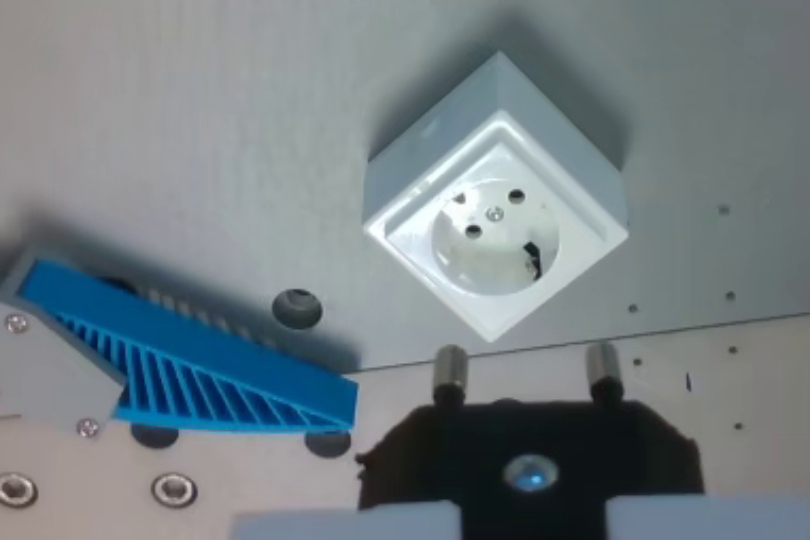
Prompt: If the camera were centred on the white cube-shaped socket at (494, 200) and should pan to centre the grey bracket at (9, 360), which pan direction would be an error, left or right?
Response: right

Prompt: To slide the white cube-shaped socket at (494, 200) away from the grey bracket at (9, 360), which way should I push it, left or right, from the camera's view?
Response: right

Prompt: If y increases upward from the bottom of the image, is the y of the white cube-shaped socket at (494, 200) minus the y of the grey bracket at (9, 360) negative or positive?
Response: positive

